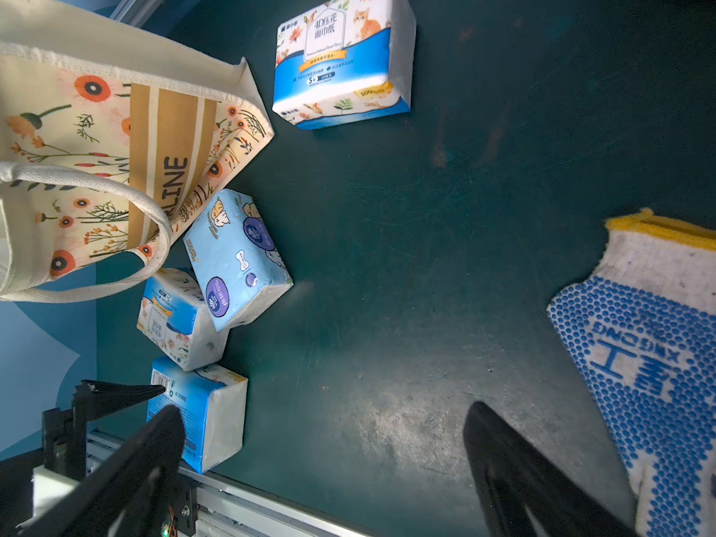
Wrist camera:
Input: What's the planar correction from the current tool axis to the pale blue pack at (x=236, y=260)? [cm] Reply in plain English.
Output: It's 9.7 cm left and 7.4 cm down.
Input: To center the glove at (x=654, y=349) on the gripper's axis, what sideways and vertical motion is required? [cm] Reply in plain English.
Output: Move the gripper 21.2 cm right and 4.7 cm down.
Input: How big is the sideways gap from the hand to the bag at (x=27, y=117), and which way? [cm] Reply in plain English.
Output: Close to 25.1 cm left.
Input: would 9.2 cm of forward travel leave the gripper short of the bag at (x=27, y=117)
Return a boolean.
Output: True
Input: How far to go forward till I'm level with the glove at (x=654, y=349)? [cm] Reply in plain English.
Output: 8.5 cm in the pointing direction.
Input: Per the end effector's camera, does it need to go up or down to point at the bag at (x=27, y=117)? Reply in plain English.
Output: Up from the camera's view.
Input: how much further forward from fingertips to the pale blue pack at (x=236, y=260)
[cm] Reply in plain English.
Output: 25.2 cm ahead.
